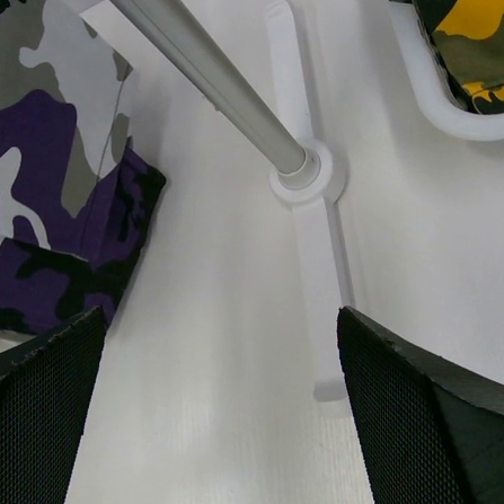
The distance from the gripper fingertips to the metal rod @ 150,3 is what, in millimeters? 139
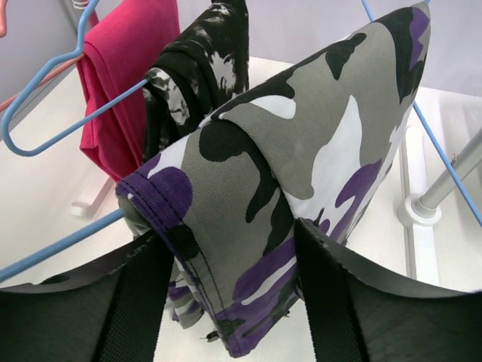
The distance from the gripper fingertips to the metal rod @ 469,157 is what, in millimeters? 344
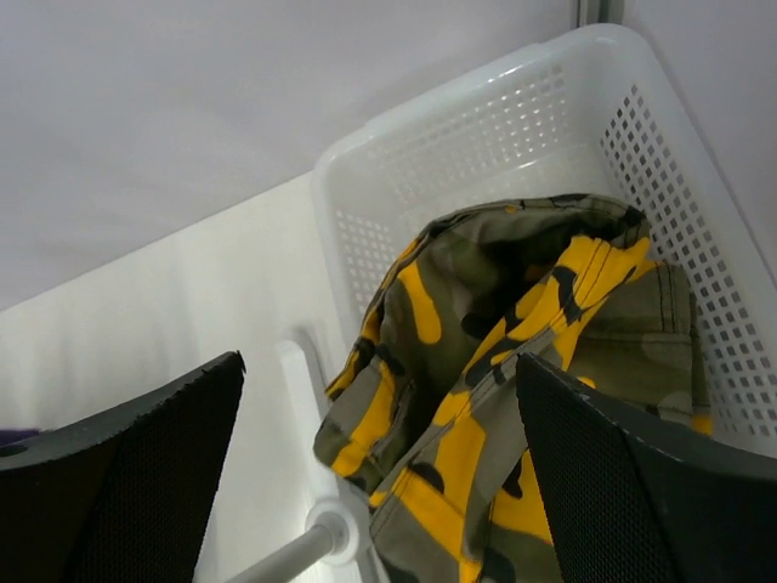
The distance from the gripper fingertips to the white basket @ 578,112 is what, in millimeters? 328
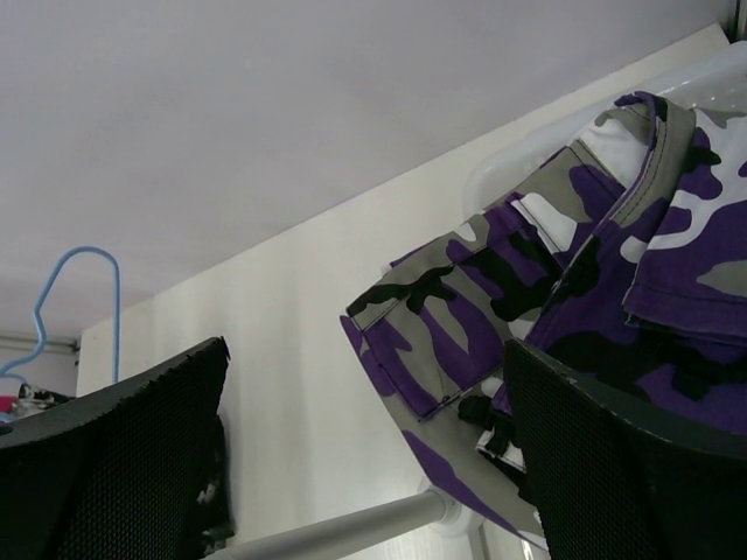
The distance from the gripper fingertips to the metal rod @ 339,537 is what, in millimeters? 186
